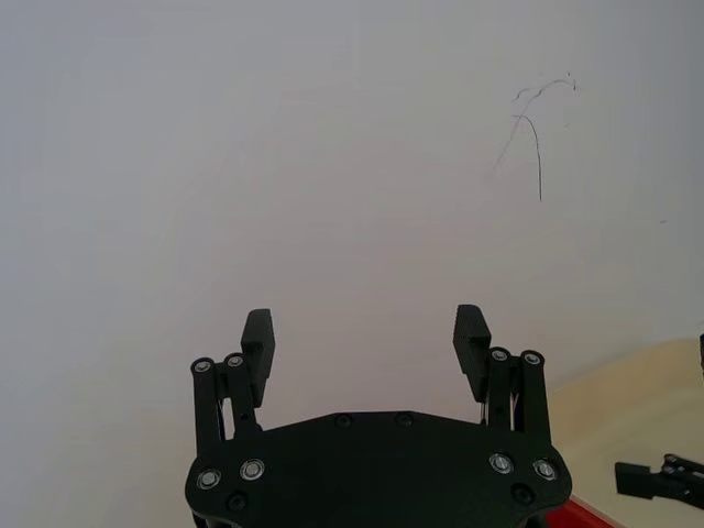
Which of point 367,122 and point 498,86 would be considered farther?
point 498,86

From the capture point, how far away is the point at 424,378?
49.3cm

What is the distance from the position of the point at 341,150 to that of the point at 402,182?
0.254 feet

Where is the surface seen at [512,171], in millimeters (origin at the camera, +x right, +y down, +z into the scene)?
(196, -115, 526)

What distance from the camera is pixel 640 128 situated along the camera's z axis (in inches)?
24.17

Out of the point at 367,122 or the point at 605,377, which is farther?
the point at 605,377

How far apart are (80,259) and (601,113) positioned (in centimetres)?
63.6

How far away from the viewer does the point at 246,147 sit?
39.6 centimetres

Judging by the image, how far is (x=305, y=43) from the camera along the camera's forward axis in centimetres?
40.5

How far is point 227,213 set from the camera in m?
0.396

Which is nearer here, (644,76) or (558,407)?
(558,407)

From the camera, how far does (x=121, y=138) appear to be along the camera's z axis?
0.355 metres

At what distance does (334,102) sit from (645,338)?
56.2 centimetres

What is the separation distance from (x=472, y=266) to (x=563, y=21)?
1.083 ft

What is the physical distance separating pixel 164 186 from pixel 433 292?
0.302m

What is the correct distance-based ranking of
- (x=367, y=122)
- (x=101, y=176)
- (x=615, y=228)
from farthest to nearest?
(x=615, y=228), (x=367, y=122), (x=101, y=176)

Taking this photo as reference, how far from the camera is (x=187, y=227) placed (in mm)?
384

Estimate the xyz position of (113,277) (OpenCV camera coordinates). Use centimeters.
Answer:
(-20.1, 1.0, 36.5)

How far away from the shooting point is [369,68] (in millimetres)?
434

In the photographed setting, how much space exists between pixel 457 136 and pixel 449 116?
0.025 metres

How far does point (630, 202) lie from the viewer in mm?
612

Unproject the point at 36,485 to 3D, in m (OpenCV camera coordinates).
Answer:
(-0.257, 0.180, 0.350)

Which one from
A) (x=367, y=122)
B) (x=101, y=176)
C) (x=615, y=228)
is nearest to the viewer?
(x=101, y=176)
